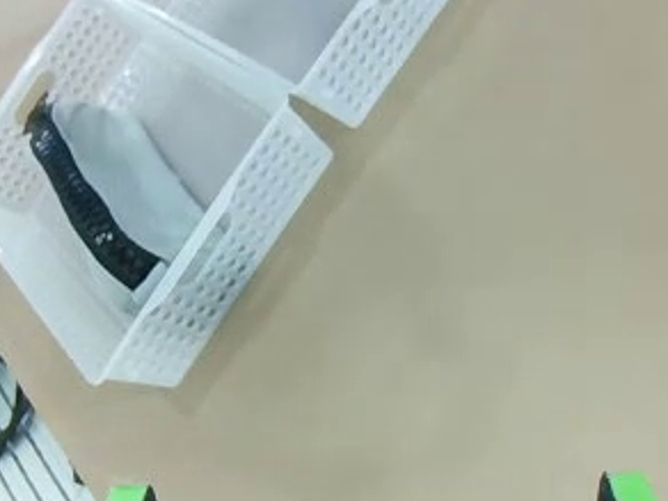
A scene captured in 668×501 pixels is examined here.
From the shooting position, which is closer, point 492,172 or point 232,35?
point 492,172

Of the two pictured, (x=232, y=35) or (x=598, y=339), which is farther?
(x=232, y=35)

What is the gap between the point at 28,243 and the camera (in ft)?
2.122

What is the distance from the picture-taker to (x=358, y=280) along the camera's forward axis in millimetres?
506

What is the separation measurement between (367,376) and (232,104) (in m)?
0.245

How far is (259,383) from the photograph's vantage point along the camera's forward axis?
520mm

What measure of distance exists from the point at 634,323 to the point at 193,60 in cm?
39.2

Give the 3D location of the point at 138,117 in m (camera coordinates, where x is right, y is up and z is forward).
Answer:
(-0.162, 0.110, 0.672)

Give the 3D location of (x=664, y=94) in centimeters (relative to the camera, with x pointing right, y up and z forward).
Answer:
(18.5, 8.8, 43.7)

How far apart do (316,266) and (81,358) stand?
0.161 metres

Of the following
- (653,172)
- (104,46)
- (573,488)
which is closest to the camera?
(573,488)

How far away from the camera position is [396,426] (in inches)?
18.11

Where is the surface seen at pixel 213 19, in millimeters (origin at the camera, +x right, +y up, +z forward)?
(-99, 190, 662)

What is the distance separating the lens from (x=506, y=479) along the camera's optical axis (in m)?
0.416

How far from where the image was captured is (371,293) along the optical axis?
498 mm

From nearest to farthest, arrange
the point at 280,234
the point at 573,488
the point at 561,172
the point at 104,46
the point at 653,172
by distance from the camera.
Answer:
the point at 573,488 → the point at 653,172 → the point at 561,172 → the point at 280,234 → the point at 104,46

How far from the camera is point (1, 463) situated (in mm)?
839

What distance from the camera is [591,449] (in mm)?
397

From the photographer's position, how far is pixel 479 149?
1.609ft

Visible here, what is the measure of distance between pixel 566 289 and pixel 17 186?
48.7 centimetres

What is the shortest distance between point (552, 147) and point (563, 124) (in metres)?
0.015

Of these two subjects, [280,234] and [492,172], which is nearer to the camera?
[492,172]

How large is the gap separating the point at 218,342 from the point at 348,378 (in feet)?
0.351
